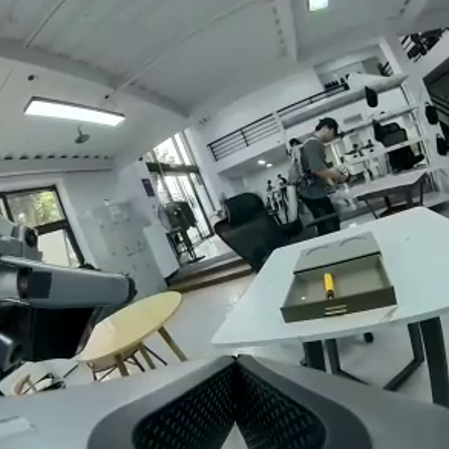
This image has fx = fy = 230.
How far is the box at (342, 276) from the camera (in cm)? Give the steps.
True span ≈ 24.5 cm
Opposite edges: (290, 287), (384, 269)
Apparent span = √((384 - 290)² + (287 - 269)²) = 96 px
Depth = focal length · true span / apparent span = 230 · 24.5 / 96 = 58.7 cm
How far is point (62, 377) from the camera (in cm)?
206.4
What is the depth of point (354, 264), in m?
0.56
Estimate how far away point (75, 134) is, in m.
2.74
